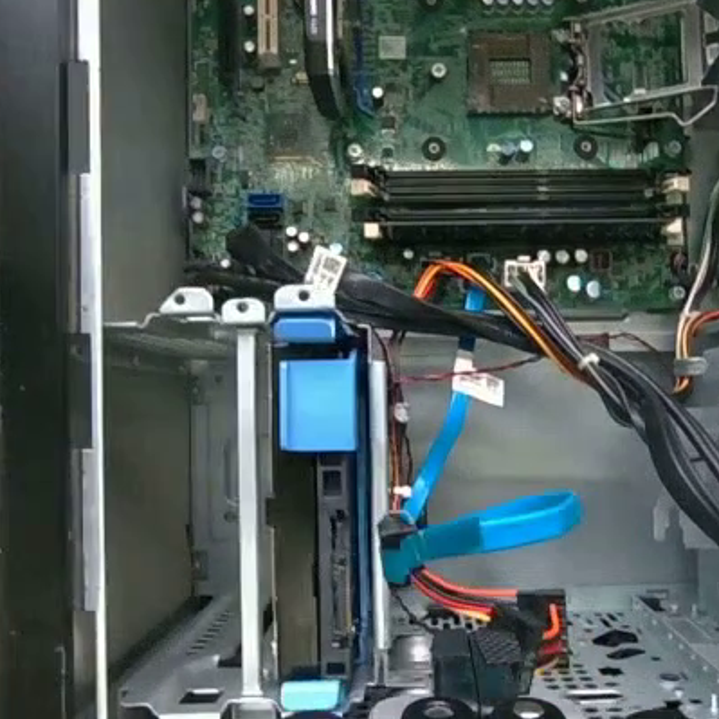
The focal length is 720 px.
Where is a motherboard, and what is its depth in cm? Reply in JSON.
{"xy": [402, 109], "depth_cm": 35.2}
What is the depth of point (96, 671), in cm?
19.8
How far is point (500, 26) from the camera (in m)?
0.35
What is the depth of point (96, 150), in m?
0.20
